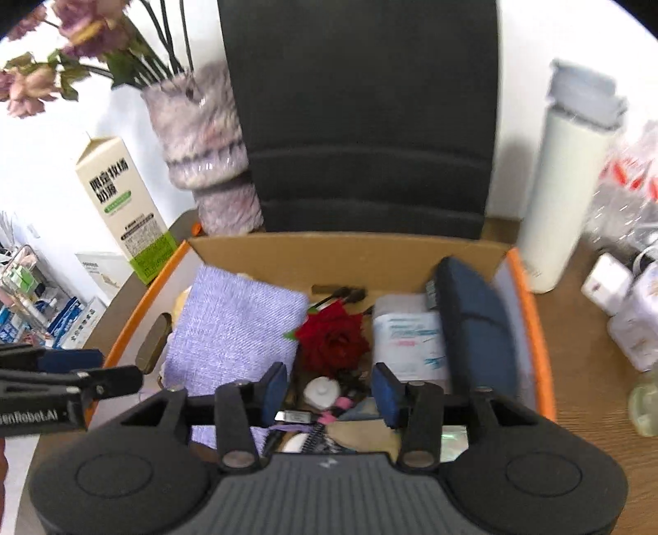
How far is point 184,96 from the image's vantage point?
0.796 ft

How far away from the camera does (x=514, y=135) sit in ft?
0.93

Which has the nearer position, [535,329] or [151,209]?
[535,329]

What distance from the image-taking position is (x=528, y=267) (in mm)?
265

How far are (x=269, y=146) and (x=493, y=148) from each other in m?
0.22

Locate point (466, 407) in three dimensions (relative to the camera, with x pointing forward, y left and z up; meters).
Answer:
(0.084, -0.042, -0.035)

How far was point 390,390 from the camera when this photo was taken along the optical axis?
101 millimetres

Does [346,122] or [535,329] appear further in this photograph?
[346,122]

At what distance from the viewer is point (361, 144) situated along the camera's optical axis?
0.26 m

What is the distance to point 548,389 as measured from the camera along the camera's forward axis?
14.4 cm

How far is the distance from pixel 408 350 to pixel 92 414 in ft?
0.84

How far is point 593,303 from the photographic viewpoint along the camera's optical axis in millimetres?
250

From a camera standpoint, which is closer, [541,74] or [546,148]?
[546,148]

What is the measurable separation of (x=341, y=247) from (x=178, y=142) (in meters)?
0.22

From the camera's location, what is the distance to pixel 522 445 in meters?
0.05

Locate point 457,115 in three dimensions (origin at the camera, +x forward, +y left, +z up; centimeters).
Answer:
(20.5, -10.5, 15.0)

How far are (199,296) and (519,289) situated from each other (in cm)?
25.0

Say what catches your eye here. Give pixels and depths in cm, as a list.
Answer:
- white printed pack [411,344]: 21.3 cm
- small white lidded jar [322,392]: 23.1 cm
- navy case [473,325]: 17.8 cm
- white flask [564,206]: 19.8 cm
